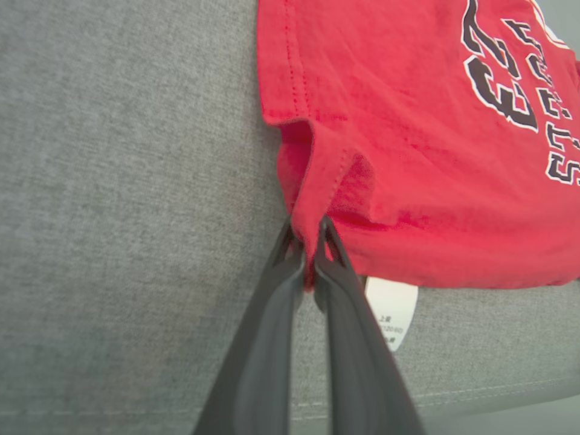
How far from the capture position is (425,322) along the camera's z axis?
13.5cm

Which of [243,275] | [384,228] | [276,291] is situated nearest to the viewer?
[276,291]

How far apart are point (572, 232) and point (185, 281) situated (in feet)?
0.820

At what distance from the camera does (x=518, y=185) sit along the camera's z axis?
173 mm

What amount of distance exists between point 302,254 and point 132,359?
0.058 meters

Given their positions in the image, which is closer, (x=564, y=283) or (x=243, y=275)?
(x=243, y=275)

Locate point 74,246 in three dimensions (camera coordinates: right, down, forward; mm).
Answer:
(-59, 8, 80)

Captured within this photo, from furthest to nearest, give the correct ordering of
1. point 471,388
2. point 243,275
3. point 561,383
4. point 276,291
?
point 561,383, point 471,388, point 243,275, point 276,291

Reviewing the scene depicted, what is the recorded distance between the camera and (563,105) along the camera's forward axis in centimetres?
24.8

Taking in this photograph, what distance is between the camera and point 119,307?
8.5 centimetres

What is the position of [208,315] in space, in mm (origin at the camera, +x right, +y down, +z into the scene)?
(-26, 31, 95)

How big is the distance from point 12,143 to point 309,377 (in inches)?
4.68

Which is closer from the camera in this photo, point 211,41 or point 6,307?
point 6,307

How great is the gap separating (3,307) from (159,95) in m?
0.073

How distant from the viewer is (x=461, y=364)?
148 millimetres

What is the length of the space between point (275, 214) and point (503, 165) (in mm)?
150

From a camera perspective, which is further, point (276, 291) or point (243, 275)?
point (243, 275)

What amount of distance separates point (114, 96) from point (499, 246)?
189 millimetres

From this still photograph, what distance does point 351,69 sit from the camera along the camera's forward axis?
129 millimetres

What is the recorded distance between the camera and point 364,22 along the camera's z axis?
0.142 meters

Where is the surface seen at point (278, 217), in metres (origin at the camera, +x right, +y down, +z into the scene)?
(-0.004, 0.000, 0.107)

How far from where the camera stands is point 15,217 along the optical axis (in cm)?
7.5

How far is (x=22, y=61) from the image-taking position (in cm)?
7.9
